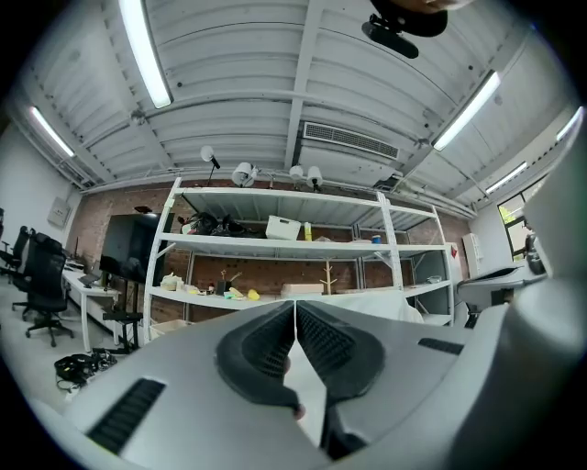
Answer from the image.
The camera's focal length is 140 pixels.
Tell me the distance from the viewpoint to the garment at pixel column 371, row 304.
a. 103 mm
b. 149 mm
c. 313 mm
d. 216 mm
d.
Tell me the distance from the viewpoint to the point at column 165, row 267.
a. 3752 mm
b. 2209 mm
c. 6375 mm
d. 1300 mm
d.
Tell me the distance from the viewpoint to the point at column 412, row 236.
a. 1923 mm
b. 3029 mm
a.
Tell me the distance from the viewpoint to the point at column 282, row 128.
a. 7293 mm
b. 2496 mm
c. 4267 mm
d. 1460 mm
d.
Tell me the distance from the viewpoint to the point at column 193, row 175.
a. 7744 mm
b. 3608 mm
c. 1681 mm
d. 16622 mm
c.
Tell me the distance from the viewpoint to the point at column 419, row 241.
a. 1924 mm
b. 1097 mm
a.
